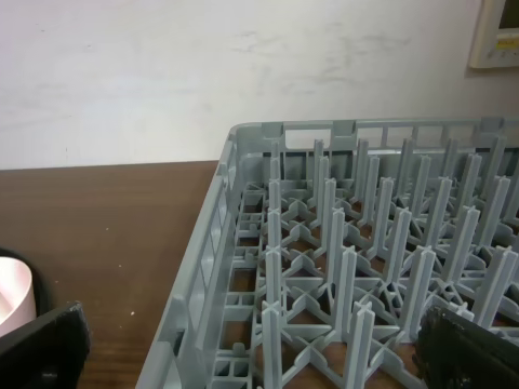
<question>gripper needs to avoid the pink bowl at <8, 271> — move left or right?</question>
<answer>right</answer>
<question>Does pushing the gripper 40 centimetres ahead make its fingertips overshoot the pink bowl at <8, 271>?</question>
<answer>yes</answer>
